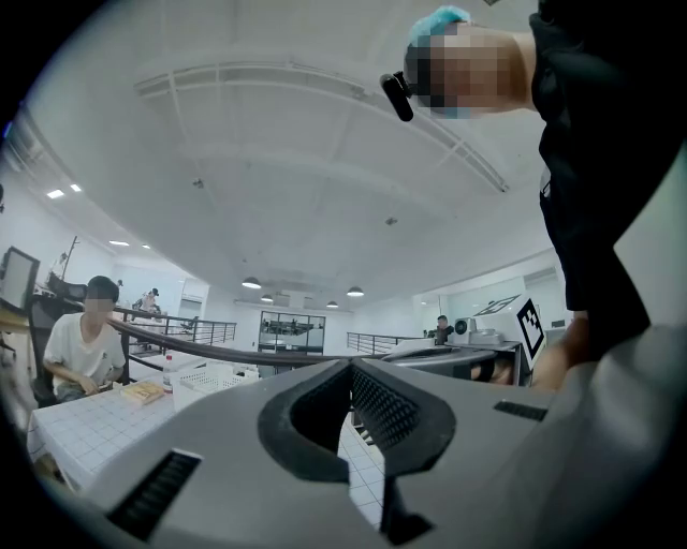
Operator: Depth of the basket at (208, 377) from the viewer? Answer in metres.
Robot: Estimated at 0.62 meters.
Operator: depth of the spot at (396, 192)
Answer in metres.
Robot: 2.67 meters from the camera.
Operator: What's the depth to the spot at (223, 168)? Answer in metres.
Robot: 2.18 meters or so.
